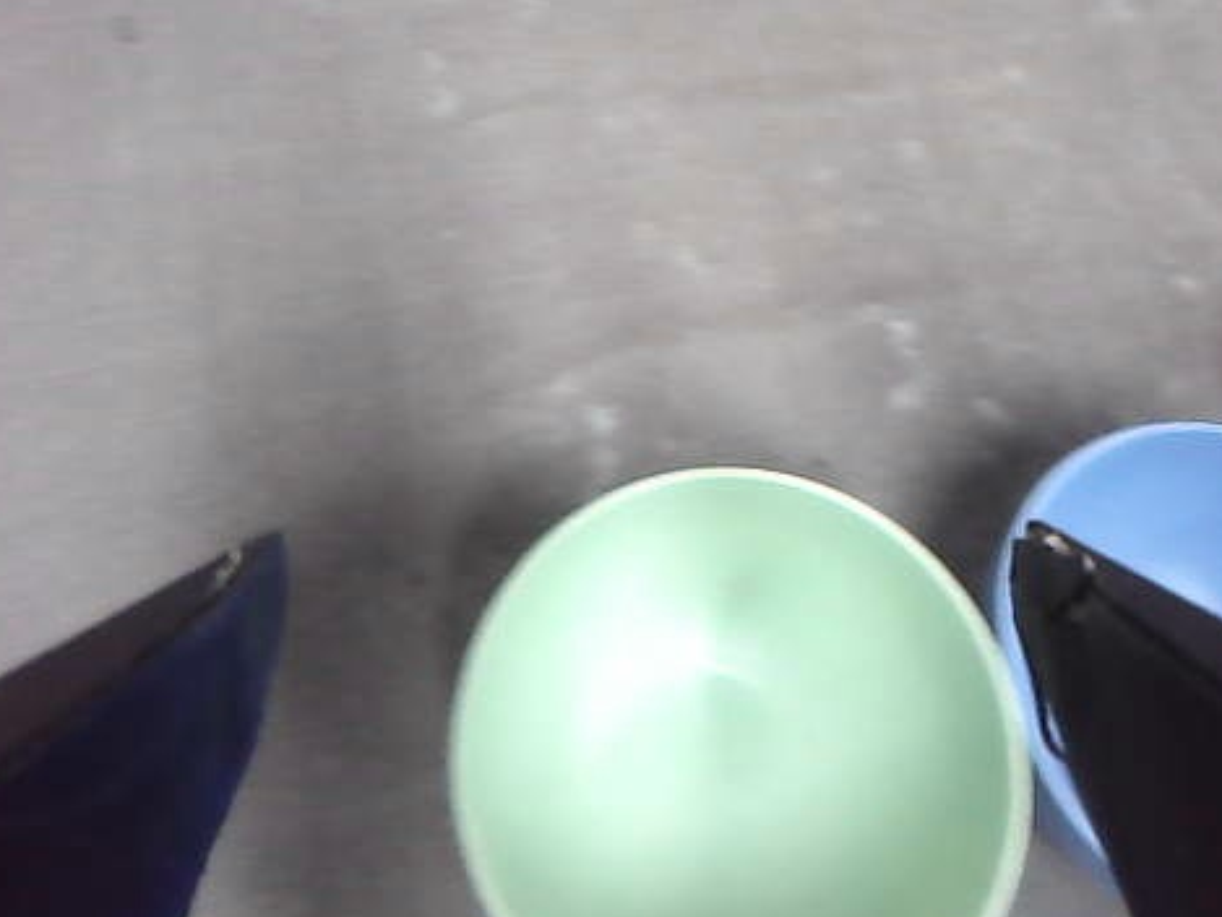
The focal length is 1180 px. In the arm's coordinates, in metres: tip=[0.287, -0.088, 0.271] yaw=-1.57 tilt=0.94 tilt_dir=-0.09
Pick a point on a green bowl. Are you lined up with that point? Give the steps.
Green bowl: at (741, 728)
Spot straight below the gripper: (559, 872)
Offset right in the image ≈ 0.058 m
Offset up in the image ≈ 0.047 m
Image right, in the arm's axes = (cos(yaw), sin(yaw)) = (cos(-1.57), sin(-1.57)) = (0.001, -1.000)
Image up, in the arm's axes = (-sin(yaw), cos(yaw)) = (1.000, 0.001)
Move = offset right * image right + offset up * image up = 0.058 * (0.001, -1.000) + 0.047 * (1.000, 0.001) = (0.047, -0.058) m
New position = tip + move = (0.287, -0.088) + (0.047, -0.058) = (0.334, -0.146) m
Distance to move = sqrt(0.047^2 + (-0.058)^2) = 0.075 m
Lined up (within 0.02 m)? 0.075 >= 0.02, so no
